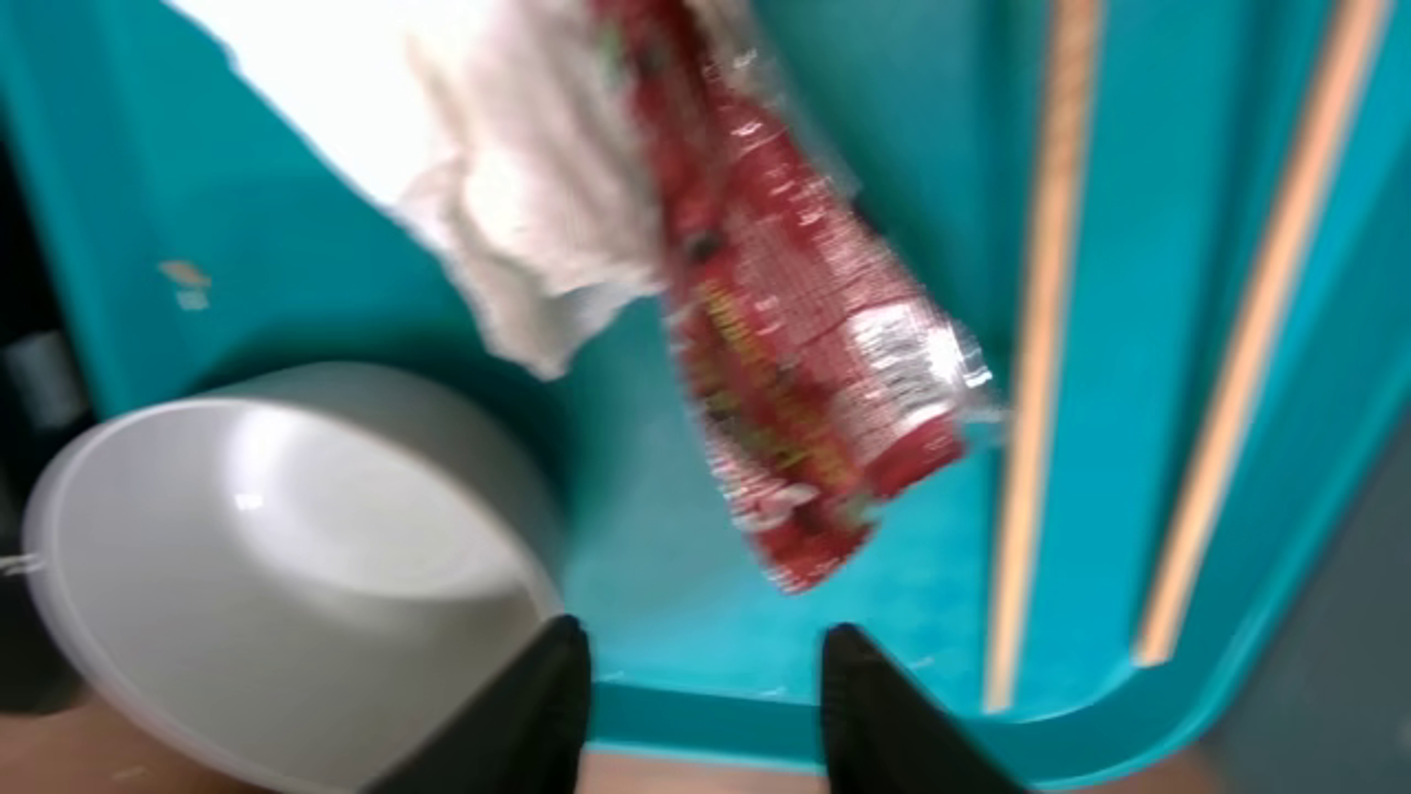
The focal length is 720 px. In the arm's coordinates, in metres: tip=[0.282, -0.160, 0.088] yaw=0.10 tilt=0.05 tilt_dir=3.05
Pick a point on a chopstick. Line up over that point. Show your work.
Chopstick: pixel (1350, 51)
Where the gripper would land: (716, 454)
Gap right in the picture: about 0.106 m
Gap up in the picture: about 0.074 m
Picture right, in the arm's axes = (cos(yaw), sin(yaw)) = (cos(0.10), sin(0.10)) = (0.995, 0.100)
Picture up, in the arm's axes = (-sin(yaw), cos(yaw)) = (-0.100, 0.995)
Move = gap right * picture right + gap up * picture up = 0.106 * (0.995, 0.100) + 0.074 * (-0.100, 0.995) = (0.098, 0.084) m
Goal = tip + move = (0.282, -0.160) + (0.098, 0.084) = (0.380, -0.076) m
Length of the move = sqrt(0.098^2 + 0.084^2) = 0.129 m
Already lined up (within 0.02 m)? 0.129 >= 0.02, so no
